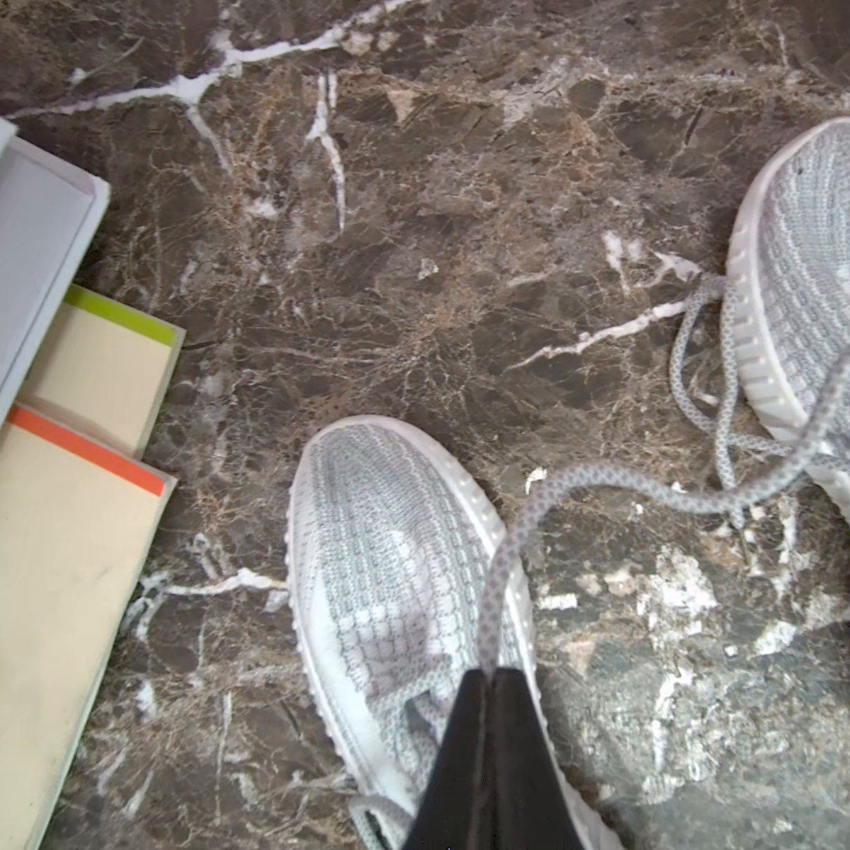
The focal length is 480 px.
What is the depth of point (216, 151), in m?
0.23
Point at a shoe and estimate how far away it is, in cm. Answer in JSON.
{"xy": [392, 520], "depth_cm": 18.9}
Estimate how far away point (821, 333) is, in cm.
17.0
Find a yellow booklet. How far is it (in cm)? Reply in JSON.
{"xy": [100, 373], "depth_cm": 22.1}
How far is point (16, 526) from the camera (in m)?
0.21
